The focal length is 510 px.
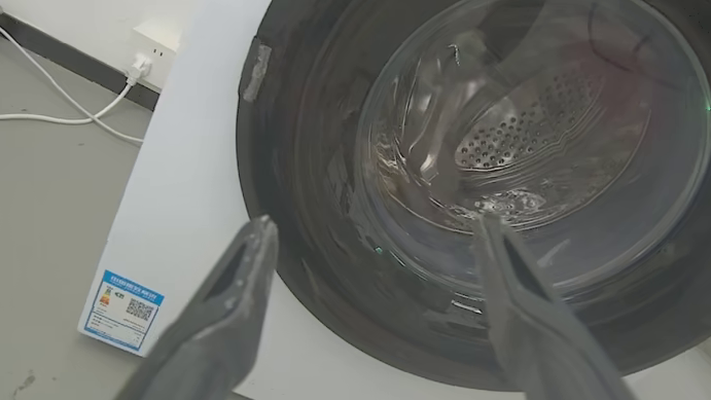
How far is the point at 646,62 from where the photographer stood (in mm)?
401

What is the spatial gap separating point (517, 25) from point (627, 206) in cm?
21.2

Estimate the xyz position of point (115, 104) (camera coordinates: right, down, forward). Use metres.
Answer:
(-0.518, -0.207, 1.121)

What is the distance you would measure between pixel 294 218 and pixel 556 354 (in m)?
0.412

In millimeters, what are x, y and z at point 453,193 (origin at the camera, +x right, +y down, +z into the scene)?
(104, -6, 534)

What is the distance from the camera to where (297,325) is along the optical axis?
1.941 feet

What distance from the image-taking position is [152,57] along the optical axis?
3.612 feet

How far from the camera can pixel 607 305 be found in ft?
1.613

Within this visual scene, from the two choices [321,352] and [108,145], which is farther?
[108,145]

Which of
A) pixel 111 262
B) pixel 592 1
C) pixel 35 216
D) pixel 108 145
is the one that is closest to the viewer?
pixel 592 1

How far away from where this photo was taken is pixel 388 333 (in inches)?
20.99

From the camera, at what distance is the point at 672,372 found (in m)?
1.317

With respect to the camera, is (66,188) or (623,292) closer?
(623,292)

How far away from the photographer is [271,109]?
0.422m

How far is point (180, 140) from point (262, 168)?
0.091m

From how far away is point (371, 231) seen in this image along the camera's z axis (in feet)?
1.657

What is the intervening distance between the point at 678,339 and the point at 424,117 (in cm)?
33.3

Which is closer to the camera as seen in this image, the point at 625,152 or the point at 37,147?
the point at 625,152

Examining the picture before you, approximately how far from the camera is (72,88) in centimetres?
109.1

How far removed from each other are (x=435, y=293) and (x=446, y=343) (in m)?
0.056

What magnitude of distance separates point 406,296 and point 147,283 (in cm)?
29.2

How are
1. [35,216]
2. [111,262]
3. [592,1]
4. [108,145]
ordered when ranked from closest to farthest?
[592,1], [111,262], [35,216], [108,145]

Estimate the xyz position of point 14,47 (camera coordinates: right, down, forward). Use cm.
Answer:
(-72.7, -32.6, 110.2)
